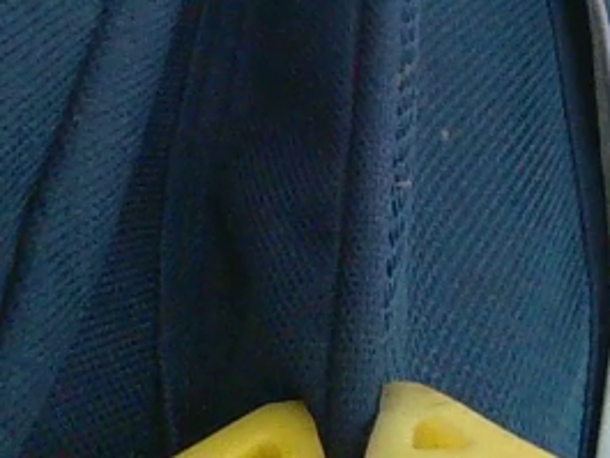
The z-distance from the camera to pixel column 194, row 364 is 4.4 inches.
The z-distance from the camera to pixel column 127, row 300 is 4.3 inches.
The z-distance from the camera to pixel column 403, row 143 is 3.8 inches.
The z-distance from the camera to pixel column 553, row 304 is 5.2 inches.
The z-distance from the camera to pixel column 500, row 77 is 5.0 inches.
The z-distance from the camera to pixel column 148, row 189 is 4.5 inches.
